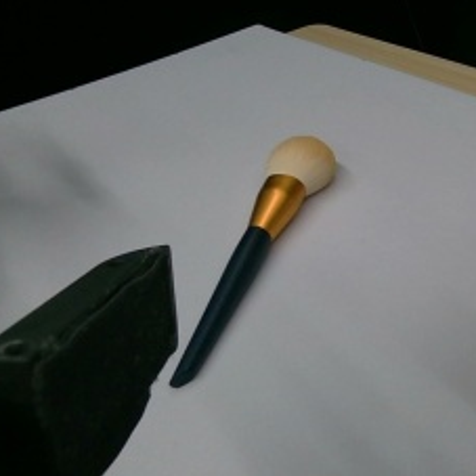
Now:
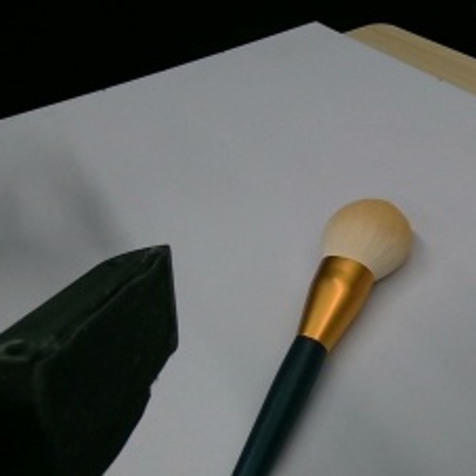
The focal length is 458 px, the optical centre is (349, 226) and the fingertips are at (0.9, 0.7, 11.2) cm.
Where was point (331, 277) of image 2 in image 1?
[273, 187]
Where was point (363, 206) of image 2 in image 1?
[296, 140]
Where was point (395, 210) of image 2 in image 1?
[321, 143]
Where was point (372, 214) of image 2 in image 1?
[302, 145]
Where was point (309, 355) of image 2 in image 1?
[255, 238]
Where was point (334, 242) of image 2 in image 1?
[274, 165]
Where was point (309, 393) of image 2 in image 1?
[258, 263]
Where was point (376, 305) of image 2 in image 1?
[310, 210]
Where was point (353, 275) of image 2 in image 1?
[289, 186]
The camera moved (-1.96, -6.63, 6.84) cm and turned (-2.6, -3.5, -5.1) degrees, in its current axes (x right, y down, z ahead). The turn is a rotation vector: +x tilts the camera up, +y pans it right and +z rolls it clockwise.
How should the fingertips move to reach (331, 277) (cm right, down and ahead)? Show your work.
Match in image 1: (273, 187)
Lens distortion: small
Corrected for the turn = (273, 187) rotated by (2.6, 3.5, 5.1) degrees = (306, 161)
Parallax in y = 161 - 277 = -116 px
Pixels from centre = 161 - 226 = -65 px
Depth = (focal length * move down - pixels from centre * move ahead) / parallax = (458 * (-6.63) - (-65) * 6.84) / (-116) = (-3036.54 - (-444.6)) / (-116) = -2591.94 / (-116) = 22.3 cm
Right of the camera = (x - centre x) * depth / focal length = (331 - 349) * 22.3 / 458 = -0.9 cm
Down from the camera = (y - centre y) * depth / focal length = (277 - 226) * 22.3 / 458 = 2.5 cm
Offset = (right, down, depth) - fingertips = (-0.9, 2.5, 22.3) - (0.9, 0.7, 11.2) = (-1.8, 1.8, 11.1) cm
Would closing now pinch that exact spot? no
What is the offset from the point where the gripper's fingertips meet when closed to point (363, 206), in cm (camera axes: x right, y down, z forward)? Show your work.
Match in image 1: (296, 140)
Lens distortion: small
Corrected for the turn = (296, 140) rotated by (2.6, 3.5, 5.1) degrees = (333, 116)
Parallax in y = 116 - 206 = -90 px
Pixels from centre = 116 - 226 = -110 px
Depth = (focal length * move down - pixels from centre * move ahead) / parallax = (458 * (-6.63) - (-110) * 6.84) / (-90) = (-3036.54 - (-752.4)) / (-90) = -2284.14 / (-90) = 25.4 cm
Right of the camera = (x - centre x) * depth / focal length = (363 - 349) * 25.4 / 458 = 0.8 cm
Down from the camera = (y - centre y) * depth / focal length = (206 - 226) * 25.4 / 458 = -1.1 cm
Offset = (right, down, depth) - fingertips = (0.8, -1.1, 25.4) - (0.9, 0.7, 11.2) = (-0.1, -1.8, 14.2) cm
Would closing now pinch that exact spot? no
